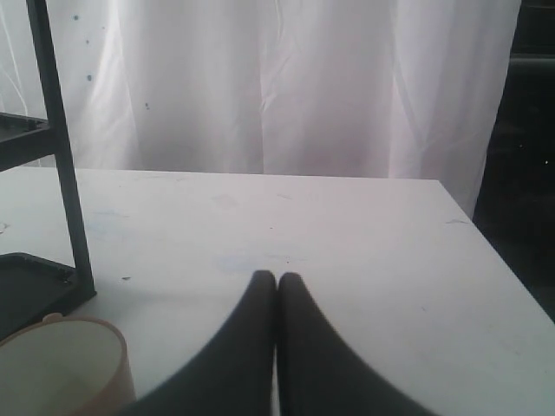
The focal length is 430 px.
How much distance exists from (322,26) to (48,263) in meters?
0.549

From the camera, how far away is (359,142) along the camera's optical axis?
0.806 m

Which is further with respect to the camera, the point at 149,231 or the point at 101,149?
the point at 101,149

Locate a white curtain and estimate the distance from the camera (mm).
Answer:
[277, 87], 774 mm

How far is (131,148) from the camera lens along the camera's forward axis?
840mm

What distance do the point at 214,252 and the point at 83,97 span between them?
0.477 meters

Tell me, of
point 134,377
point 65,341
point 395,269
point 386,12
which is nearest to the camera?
point 65,341

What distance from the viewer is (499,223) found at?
1021mm

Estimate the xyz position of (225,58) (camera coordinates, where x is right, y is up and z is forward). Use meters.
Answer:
(-0.091, 0.233, 0.759)

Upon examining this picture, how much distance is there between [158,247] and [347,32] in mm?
475

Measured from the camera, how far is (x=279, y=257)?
1.678ft

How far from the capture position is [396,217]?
2.024 feet

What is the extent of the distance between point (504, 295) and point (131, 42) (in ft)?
2.264

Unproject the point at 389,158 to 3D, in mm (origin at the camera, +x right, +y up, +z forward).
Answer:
(215, 60, 814)

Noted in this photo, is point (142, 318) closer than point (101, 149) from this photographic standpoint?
Yes

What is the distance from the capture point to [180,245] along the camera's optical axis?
534 millimetres

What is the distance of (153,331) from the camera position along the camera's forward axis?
15.51 inches

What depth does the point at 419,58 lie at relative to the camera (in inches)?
29.02

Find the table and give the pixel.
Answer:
(329, 235)
